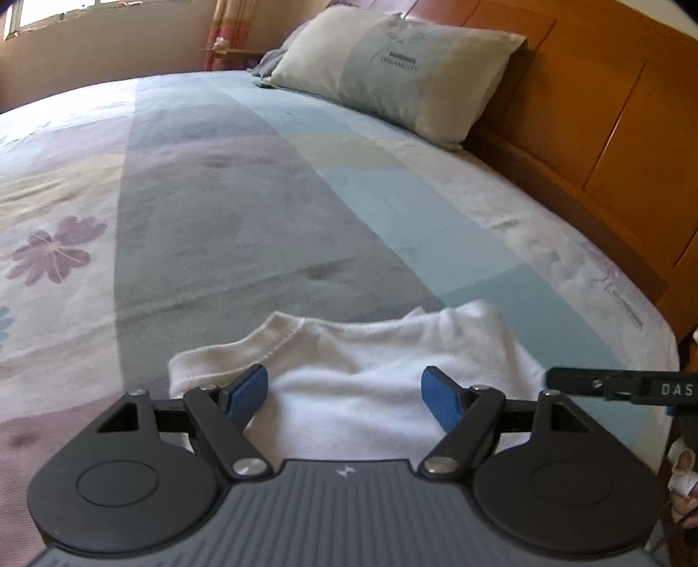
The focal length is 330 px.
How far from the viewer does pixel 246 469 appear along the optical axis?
0.205 ft

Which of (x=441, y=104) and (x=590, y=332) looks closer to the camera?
(x=590, y=332)

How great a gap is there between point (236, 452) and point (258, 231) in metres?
0.241

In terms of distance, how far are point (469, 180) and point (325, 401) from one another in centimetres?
53.1

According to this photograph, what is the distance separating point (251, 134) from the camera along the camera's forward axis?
463 mm

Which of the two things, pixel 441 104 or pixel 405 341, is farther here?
pixel 441 104

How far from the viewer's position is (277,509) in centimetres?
5.1

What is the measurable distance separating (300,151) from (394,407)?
1.343ft

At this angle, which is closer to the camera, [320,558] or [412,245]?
[320,558]

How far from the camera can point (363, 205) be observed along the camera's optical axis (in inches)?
14.37

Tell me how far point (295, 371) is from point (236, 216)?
0.638ft

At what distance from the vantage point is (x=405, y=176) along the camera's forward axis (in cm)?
46.9

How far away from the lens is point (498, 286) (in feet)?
1.029

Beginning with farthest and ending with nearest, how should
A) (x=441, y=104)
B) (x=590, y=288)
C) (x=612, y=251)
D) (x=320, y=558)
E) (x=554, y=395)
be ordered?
(x=441, y=104) > (x=612, y=251) > (x=590, y=288) > (x=554, y=395) > (x=320, y=558)

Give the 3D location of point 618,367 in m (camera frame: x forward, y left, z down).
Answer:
(0.265, -0.308, 0.083)

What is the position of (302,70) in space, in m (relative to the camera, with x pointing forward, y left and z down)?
(0.781, 0.126, -0.650)

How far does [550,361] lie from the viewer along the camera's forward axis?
25.1 cm

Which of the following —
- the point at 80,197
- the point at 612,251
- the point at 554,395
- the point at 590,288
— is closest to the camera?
the point at 554,395

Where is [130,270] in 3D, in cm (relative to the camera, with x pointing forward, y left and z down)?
(21.5, 16.8, -1.9)

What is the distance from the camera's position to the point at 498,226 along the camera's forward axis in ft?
1.401

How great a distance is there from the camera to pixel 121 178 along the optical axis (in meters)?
0.303

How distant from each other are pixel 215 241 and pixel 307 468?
0.238 m

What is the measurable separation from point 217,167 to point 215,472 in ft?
1.250
